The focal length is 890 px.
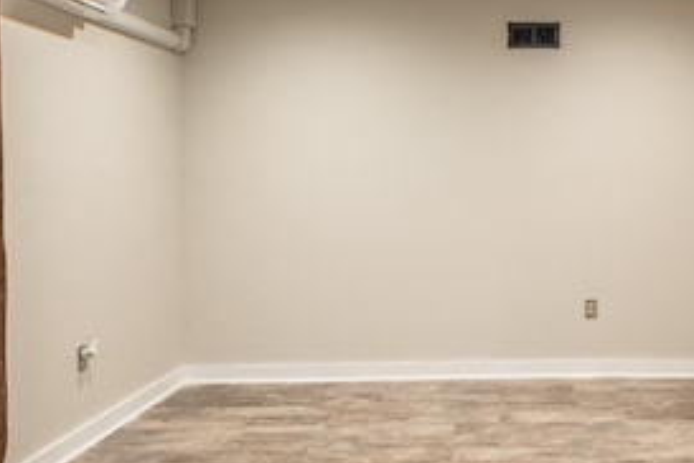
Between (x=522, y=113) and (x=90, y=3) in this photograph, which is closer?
(x=90, y=3)

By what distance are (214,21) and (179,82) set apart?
42 cm

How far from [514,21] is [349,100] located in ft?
3.67

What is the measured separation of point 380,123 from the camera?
5.47 m

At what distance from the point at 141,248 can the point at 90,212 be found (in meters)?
0.63

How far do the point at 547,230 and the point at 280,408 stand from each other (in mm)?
1831

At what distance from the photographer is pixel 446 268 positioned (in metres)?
5.46

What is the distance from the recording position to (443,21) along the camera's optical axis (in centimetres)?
533

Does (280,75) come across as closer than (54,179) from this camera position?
No

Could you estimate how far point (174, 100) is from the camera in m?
5.52

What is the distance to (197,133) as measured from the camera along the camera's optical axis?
567 centimetres

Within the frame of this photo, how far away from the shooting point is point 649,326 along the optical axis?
5.25 m

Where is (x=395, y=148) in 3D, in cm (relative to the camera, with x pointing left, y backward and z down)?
(-30, -547, -51)

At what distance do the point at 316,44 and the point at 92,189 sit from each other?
1652 millimetres

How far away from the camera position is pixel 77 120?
438 centimetres

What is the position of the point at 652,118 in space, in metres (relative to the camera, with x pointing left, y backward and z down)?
(-1.85, -5.15, -0.68)

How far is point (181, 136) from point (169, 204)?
0.45 metres

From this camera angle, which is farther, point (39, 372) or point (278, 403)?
point (278, 403)

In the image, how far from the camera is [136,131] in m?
5.00

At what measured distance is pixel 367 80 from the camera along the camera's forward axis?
5443 millimetres

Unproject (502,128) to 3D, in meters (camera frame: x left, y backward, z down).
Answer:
(-0.94, -5.33, -0.63)
